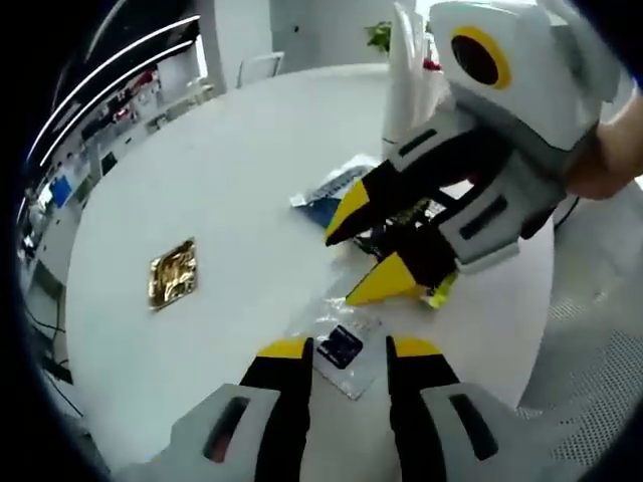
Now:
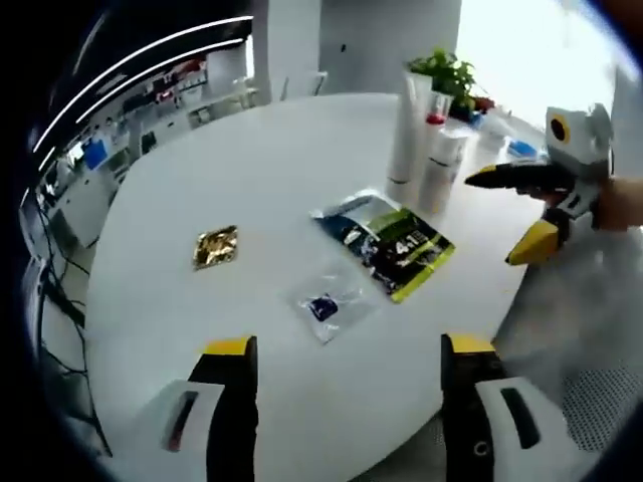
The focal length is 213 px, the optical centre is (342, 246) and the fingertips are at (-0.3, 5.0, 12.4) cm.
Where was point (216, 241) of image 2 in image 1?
[171, 266]
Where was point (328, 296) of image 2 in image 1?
[343, 330]
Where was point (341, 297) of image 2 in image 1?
[360, 330]
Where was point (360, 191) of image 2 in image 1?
[348, 162]
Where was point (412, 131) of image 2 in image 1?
[409, 80]
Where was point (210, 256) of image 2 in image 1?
[168, 289]
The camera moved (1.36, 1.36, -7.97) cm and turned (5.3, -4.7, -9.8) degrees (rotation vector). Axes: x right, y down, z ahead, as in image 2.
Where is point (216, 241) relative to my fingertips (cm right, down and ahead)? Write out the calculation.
In image 1: (171, 266)
Lens distortion: too large to triangulate
Estimated depth: about 25.2 cm
Right of the camera: about -17.2 cm
Down from the camera: about -0.7 cm
From the fingertips = (right, down, depth) - fingertips = (-17.2, -0.7, 25.2) - (-0.3, 5.0, 12.4) = (-16.9, -5.7, 12.8) cm
Would the fingertips close on that exact spot? no
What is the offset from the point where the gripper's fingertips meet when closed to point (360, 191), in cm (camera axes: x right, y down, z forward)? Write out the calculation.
In image 1: (348, 162)
Lens distortion: small
Corrected for the turn = (348, 162) rotated by (-5.3, 4.7, 9.8) degrees = (377, 187)
Shift in x = 377 - 360 = 17 px
Pixels from centre = 377 - 342 = 35 px
Depth = (focal length * move right - pixels from centre * move ahead) / shift = (213 * 1.36 - 35 * (-7.97)) / 17 = (289.68 - (-278.95)) / 17 = 568.63 / 17 = 33.4 cm
Right of the camera: about 2.8 cm
Down from the camera: about -8.9 cm
From the fingertips = (right, down, depth) - fingertips = (2.8, -8.9, 33.4) - (-0.3, 5.0, 12.4) = (3.1, -13.9, 21.0) cm
Would the fingertips close on that exact spot? no
